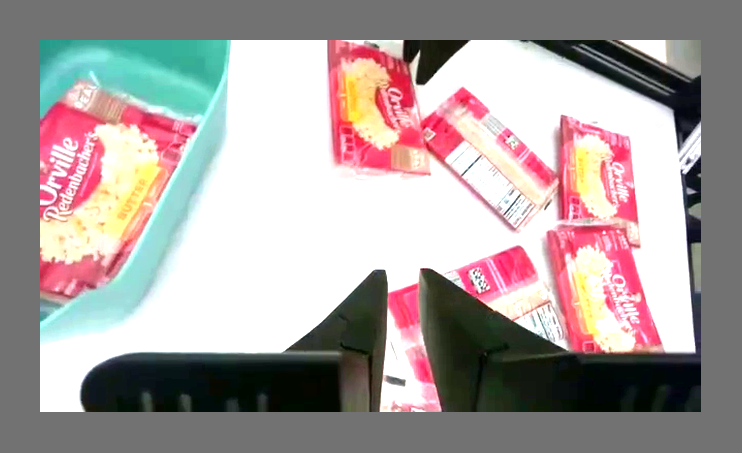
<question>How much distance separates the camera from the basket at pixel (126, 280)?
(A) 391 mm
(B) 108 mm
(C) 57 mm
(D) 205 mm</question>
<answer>D</answer>
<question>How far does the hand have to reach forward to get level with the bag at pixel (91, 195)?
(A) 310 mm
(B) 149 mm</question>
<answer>B</answer>
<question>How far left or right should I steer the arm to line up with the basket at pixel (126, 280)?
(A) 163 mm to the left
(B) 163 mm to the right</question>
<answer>A</answer>
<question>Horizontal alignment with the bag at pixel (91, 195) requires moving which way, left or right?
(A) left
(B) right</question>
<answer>A</answer>
